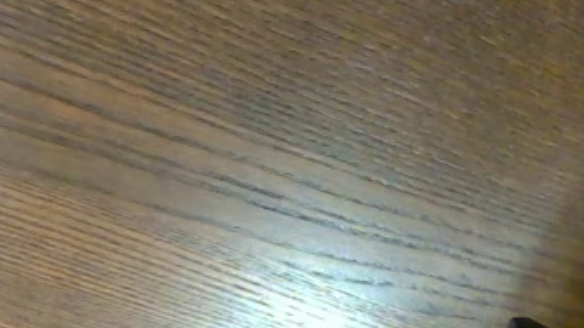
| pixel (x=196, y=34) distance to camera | 13.2 cm |
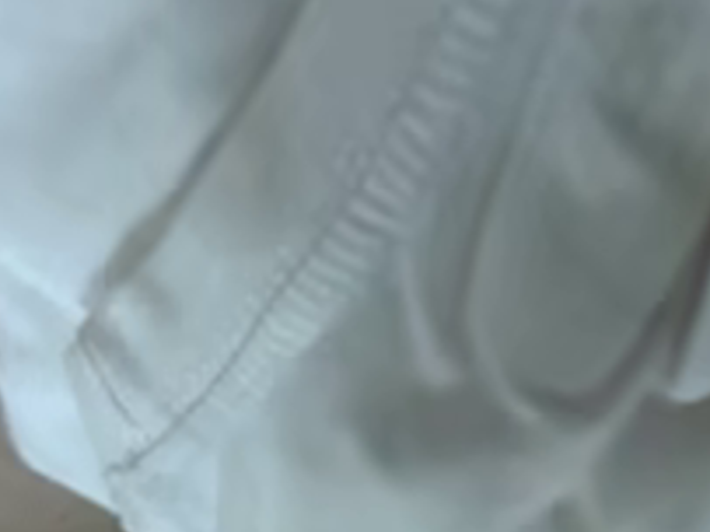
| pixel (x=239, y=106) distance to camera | 14.1 cm |
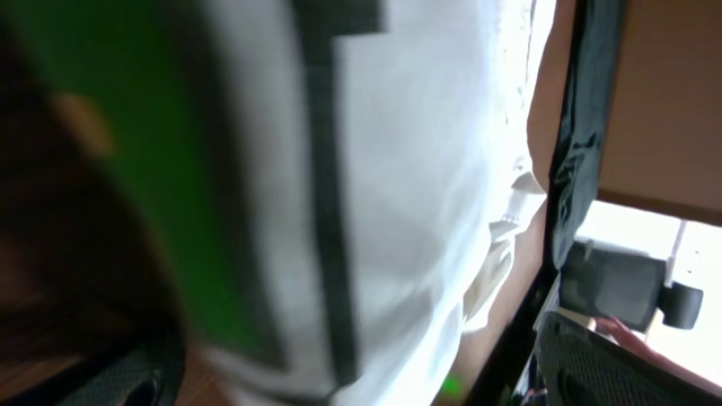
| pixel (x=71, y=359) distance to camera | 7.9 cm |
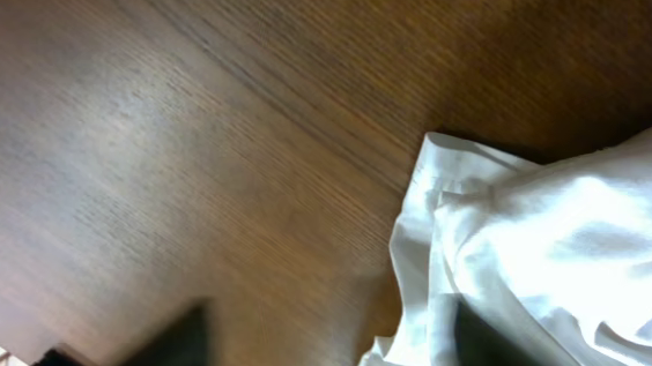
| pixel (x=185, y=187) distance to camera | 19.9 cm |
